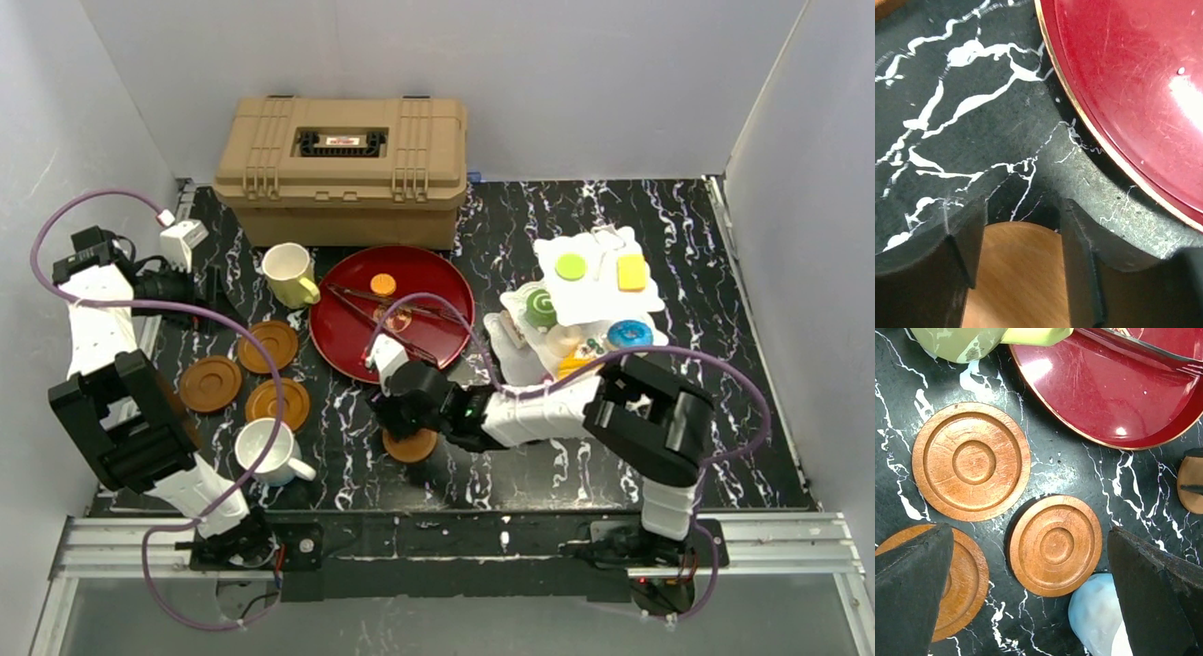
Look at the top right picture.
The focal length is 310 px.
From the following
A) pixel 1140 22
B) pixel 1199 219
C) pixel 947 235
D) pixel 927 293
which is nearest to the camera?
pixel 927 293

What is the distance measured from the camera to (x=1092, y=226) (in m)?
0.104

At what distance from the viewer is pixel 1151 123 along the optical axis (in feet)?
0.526

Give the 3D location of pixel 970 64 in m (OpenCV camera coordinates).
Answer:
(-0.038, -0.055, 0.171)

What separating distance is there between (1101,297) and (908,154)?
0.457ft

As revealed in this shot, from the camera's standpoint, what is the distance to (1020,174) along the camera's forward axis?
16.6cm

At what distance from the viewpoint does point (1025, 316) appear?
0.514ft

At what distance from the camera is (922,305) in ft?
0.228

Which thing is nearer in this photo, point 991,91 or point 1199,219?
point 1199,219

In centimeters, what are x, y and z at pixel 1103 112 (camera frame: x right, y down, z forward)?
(3.3, -2.7, 16.1)

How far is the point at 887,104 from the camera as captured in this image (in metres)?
0.172

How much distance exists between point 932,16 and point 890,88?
0.047 meters

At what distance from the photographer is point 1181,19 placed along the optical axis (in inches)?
6.41

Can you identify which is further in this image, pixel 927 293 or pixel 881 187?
pixel 881 187

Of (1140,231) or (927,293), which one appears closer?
(927,293)

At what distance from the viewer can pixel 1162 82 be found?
0.529ft

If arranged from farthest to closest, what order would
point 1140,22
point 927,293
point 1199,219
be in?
1. point 1140,22
2. point 1199,219
3. point 927,293

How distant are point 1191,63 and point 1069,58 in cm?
6.4

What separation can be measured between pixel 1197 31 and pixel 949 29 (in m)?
0.134

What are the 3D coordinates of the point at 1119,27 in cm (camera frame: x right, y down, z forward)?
(4.2, -7.2, 16.4)

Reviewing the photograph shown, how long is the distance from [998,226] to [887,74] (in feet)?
0.348

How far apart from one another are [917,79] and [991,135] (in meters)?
0.053

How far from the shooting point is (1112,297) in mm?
58
